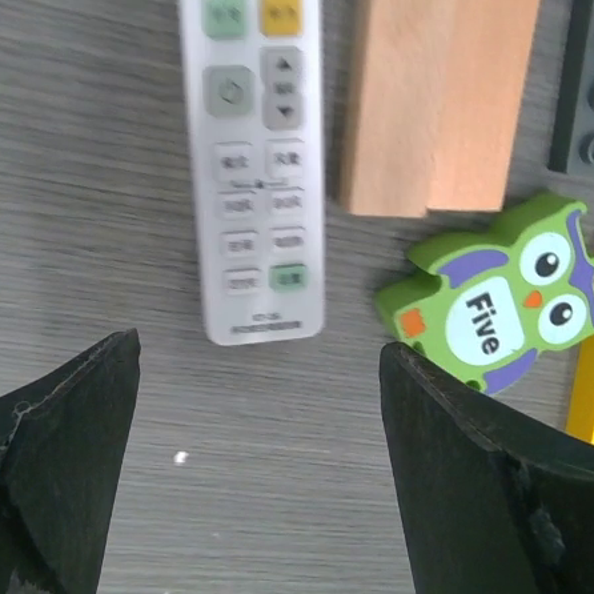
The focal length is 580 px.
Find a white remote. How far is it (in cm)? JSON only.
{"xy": [247, 5], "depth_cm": 14.3}
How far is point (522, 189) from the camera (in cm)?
19.0
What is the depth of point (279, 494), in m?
0.214
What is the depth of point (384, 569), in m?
0.234
